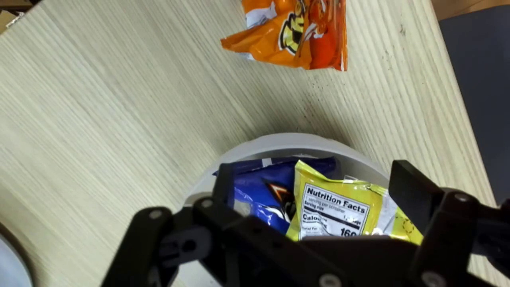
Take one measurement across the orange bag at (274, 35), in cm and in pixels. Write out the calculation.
Physical span: about 9.6 cm
Endpoints: (231, 35), (346, 35)
Apparent span = 346 - 231 = 115 px
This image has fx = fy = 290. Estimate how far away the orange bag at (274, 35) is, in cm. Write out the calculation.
Distance from the camera = focal length * physical span / apparent span = 290 * 9.6 / 115 = 24.2 cm
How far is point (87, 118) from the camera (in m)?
0.283
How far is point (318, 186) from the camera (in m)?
0.212
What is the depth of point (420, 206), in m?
0.132
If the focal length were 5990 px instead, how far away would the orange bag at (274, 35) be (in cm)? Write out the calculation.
Distance from the camera = focal length * physical span / apparent span = 5990 * 9.6 / 115 = 500.0 cm
